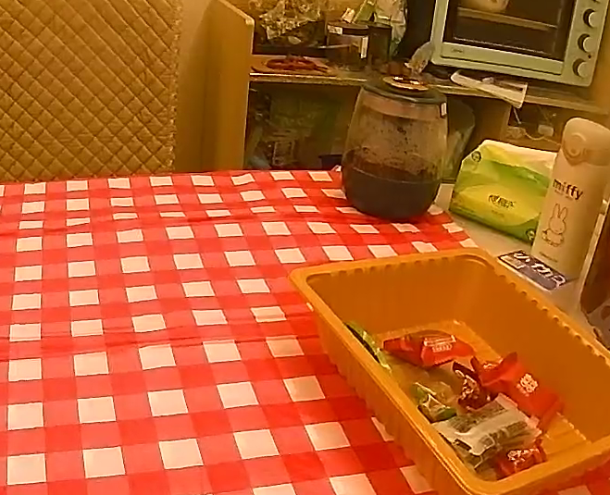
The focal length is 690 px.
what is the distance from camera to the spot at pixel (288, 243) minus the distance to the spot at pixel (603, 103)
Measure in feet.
-2.6
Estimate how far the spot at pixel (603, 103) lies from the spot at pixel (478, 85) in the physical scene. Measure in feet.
1.2
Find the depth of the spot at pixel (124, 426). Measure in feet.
1.6
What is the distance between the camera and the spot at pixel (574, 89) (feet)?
5.2
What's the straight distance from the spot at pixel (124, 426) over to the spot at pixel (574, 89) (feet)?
4.8
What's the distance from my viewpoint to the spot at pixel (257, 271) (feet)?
2.3
